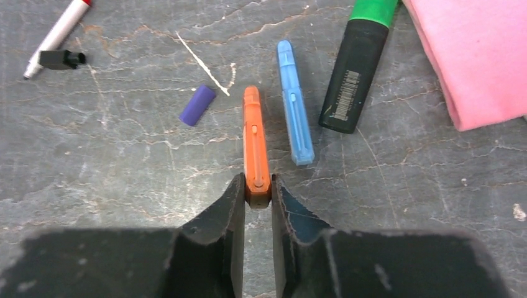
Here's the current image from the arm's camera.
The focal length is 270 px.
1. Horizontally speaking, is the blue marker at x=302, y=153 between the purple cap at x=204, y=96 and the left edge of the image?
Options: no | yes
no
2. If the purple cap at x=204, y=96 were pushed sideways until it fit snugly against the blue marker at x=302, y=153, which way would it travel in the photo, right or left?
Options: right | left
right
3. Ranking the objects by how close they appear to the image's bottom edge, closest first, does the purple cap at x=204, y=96 rank above the orange marker at x=255, y=148?
Options: yes | no
no
